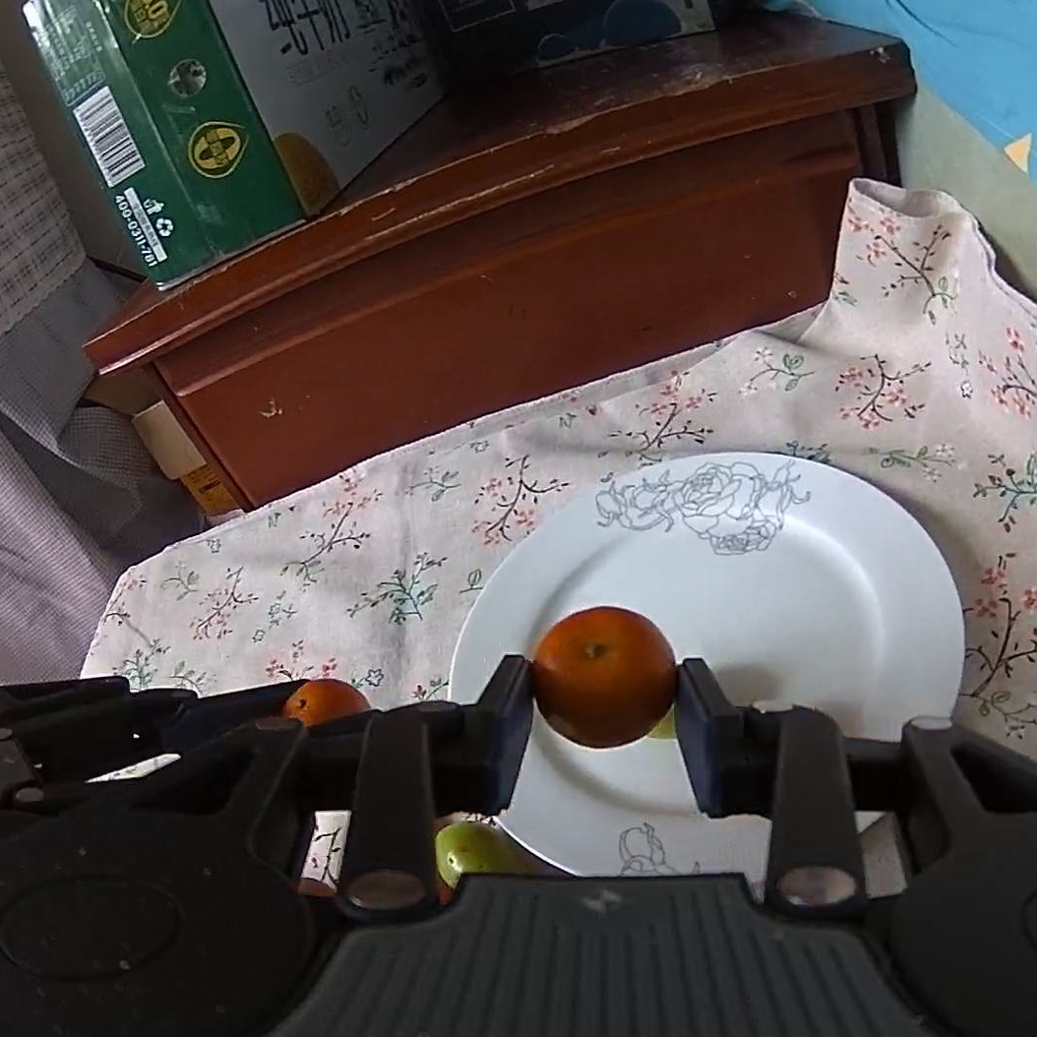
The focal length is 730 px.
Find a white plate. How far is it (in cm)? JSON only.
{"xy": [776, 571], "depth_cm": 30.0}
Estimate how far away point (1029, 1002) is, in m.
0.038
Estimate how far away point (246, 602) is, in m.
0.401
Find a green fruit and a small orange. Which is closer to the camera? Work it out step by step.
Green fruit: at (464, 846), depth ≈ 22.9 cm
Small orange: at (601, 668), depth ≈ 13.5 cm
Comparison: 13.5 < 22.9
Closer to the camera: small orange
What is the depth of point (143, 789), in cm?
6.7
